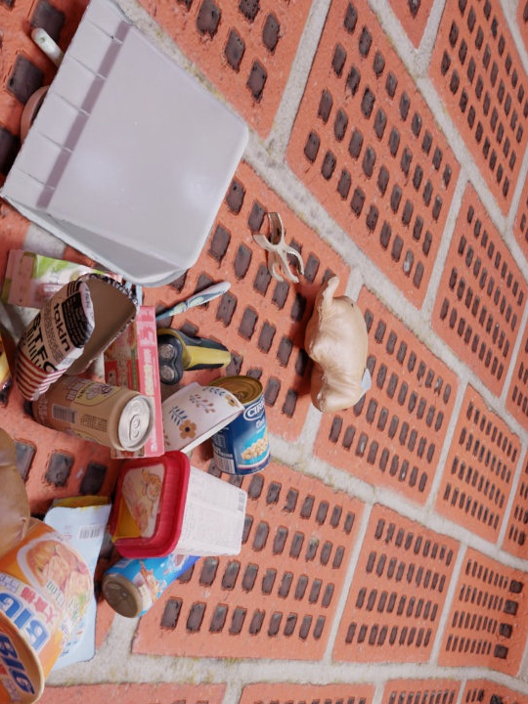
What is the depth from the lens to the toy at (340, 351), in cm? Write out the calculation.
Edge pixels: (335, 276), (335, 412)
Real size across the line of sight ≈ 20.3 cm
Size in pixels = 412 - 276 = 136 px
Focal length ≈ 900 px
Distance from the camera = focal length * real size / size in pixels = 900 * 20.3 / 136 = 134.3 cm
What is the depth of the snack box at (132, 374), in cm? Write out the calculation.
Edge pixels: (141, 305), (150, 456)
Real size across the line of sight ≈ 15.5 cm
Size in pixels = sqrt((150 - 141)^2 + (456 - 305)^2) = 151 px
Distance from the camera = focal length * real size / size in pixels = 900 * 15.5 / 151 = 92.4 cm
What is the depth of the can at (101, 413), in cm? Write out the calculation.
Edge pixels: (33, 401), (147, 439)
Real size across the line of sight ≈ 11.8 cm
Size in pixels = sqrt((147 - 33)^2 + (439 - 401)^2) = 120 px
Distance from the camera = focal length * real size / size in pixels = 900 * 11.8 / 120 = 88.5 cm
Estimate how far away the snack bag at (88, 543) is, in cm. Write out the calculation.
Edge pixels: (76, 496), (76, 662)
Real size across the line of sight ≈ 17.8 cm
Size in pixels = 662 - 496 = 166 px
Distance from the camera = focal length * real size / size in pixels = 900 * 17.8 / 166 = 96.5 cm
